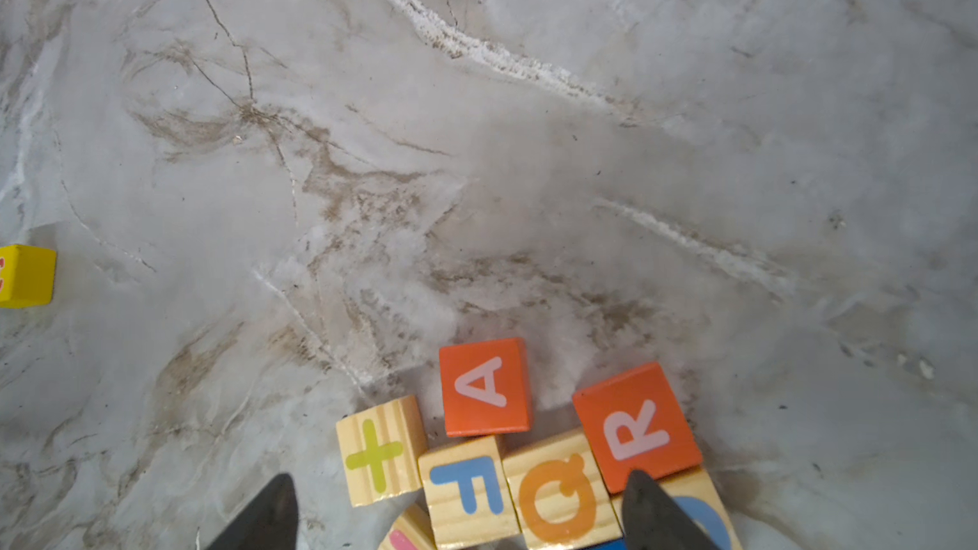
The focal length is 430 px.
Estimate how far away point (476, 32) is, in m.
0.19
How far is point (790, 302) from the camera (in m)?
0.14
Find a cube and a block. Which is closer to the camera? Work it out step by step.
Cube: pixel (15, 282), depth ≈ 22.7 cm
Block: pixel (629, 410), depth ≈ 13.6 cm
Depths: 13.6 < 22.7
Closer: block
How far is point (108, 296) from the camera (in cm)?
23.0
